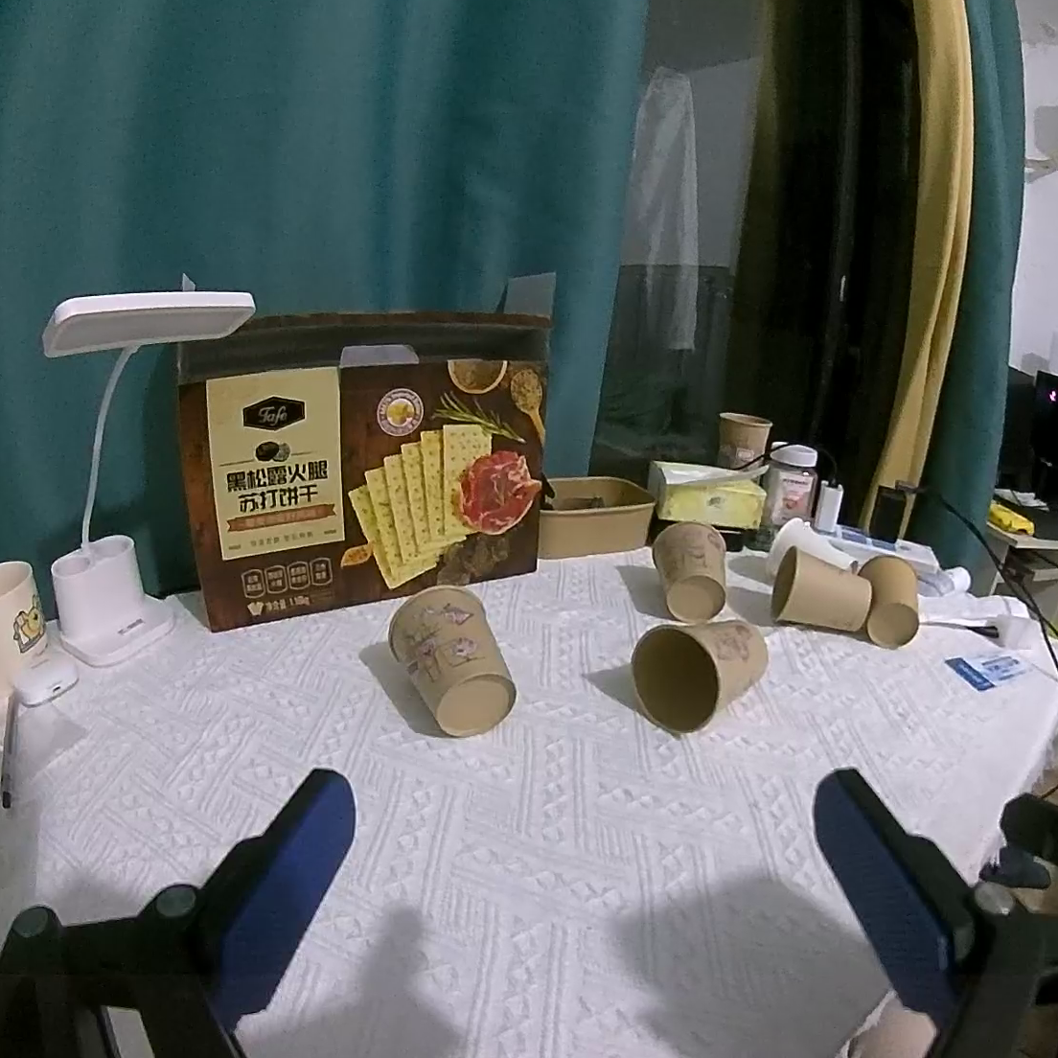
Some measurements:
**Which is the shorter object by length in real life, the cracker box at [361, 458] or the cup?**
The cup

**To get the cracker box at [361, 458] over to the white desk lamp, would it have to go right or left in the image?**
Left

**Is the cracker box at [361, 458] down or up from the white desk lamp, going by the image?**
Up

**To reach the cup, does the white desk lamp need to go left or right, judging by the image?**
Right

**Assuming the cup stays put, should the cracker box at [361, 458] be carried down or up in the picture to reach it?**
Down

